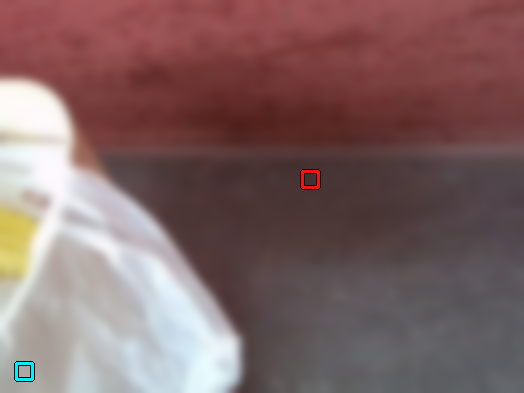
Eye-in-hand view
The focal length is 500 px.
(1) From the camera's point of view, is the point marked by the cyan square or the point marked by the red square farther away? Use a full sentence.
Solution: For the point marked by the red square versus the point marked by the cyan square, the deeper object is the point marked by the red square.
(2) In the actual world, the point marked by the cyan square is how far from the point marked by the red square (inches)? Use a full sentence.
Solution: As the crow flies, the point marked by the cyan square to the point marked by the red square is 16.8 inches.
